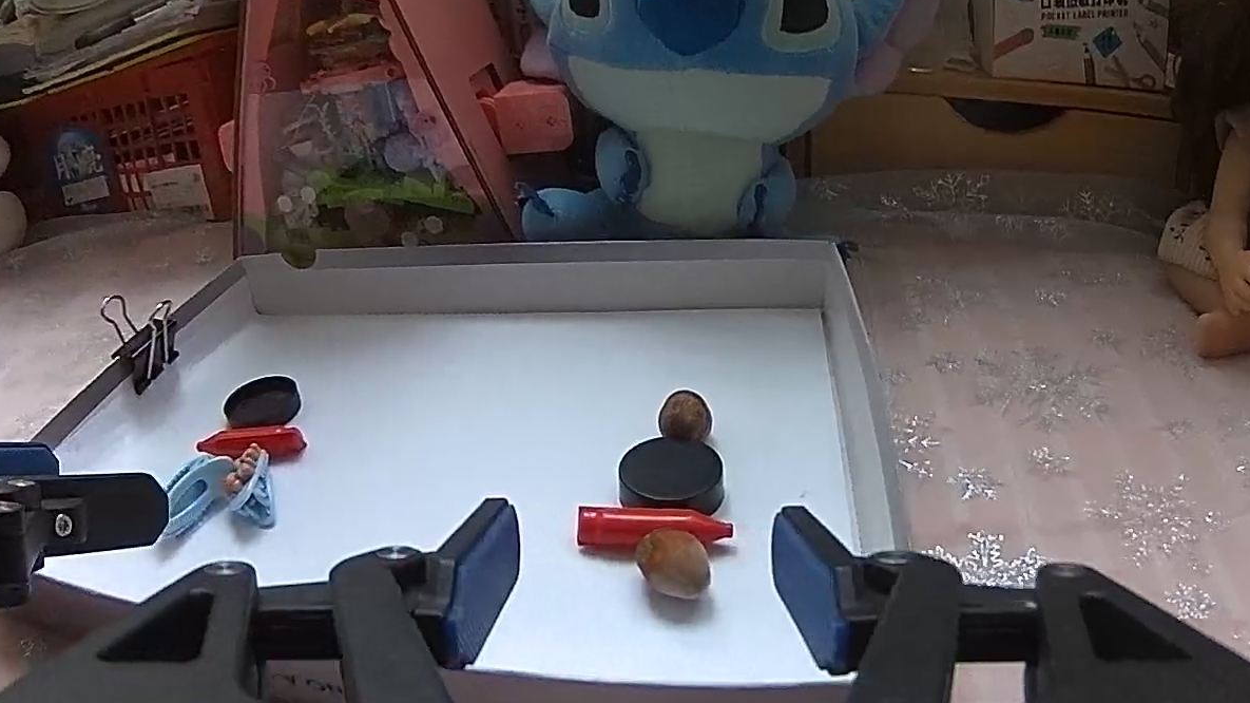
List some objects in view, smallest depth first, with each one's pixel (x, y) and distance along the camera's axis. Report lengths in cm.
brown nut: [672, 563]; 21.0 cm
red marker cap: [621, 528]; 22.7 cm
light blue clip: [196, 489]; 24.3 cm
black round cap: [658, 472]; 24.9 cm
brown nut: [684, 415]; 26.5 cm
red marker cap: [279, 441]; 27.1 cm
black round cap: [275, 400]; 29.8 cm
black binder clip: [149, 348]; 30.0 cm

